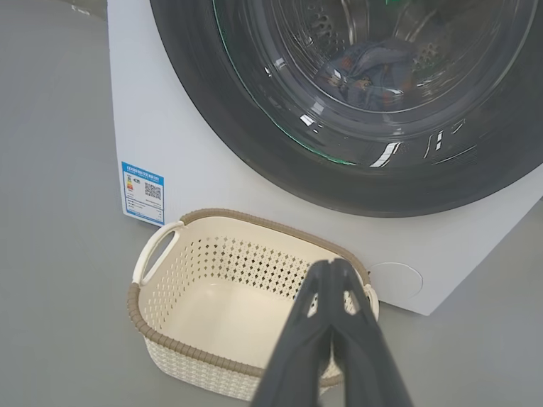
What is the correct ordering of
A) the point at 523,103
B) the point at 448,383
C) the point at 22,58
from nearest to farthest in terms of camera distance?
1. the point at 523,103
2. the point at 448,383
3. the point at 22,58

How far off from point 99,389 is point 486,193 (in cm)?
53.9

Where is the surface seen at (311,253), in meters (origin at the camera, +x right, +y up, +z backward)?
(0.064, -0.079, -0.546)

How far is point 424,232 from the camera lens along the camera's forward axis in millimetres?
493

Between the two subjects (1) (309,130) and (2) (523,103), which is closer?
(2) (523,103)

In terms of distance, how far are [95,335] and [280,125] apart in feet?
1.274

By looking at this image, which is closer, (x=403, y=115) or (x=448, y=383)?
(x=403, y=115)

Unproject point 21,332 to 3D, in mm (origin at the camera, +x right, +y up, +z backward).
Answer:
(-327, -171, -513)

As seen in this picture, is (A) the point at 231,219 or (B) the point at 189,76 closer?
(B) the point at 189,76

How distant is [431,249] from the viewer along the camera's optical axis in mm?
508

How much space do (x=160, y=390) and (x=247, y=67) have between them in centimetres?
42.5

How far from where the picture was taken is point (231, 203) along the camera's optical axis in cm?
56.3

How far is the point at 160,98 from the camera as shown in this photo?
0.481 metres

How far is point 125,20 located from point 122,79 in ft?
0.251

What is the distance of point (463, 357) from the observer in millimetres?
578

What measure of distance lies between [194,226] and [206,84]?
0.208m

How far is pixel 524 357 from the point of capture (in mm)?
601

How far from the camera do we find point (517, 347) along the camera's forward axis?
61.7 cm

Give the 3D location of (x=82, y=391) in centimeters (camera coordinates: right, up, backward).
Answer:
(-23.3, -23.5, -47.1)

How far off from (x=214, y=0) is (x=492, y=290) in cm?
78.7

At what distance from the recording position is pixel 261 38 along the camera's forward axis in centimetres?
40.9

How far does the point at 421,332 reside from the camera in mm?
606

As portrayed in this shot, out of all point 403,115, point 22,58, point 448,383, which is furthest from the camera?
point 22,58
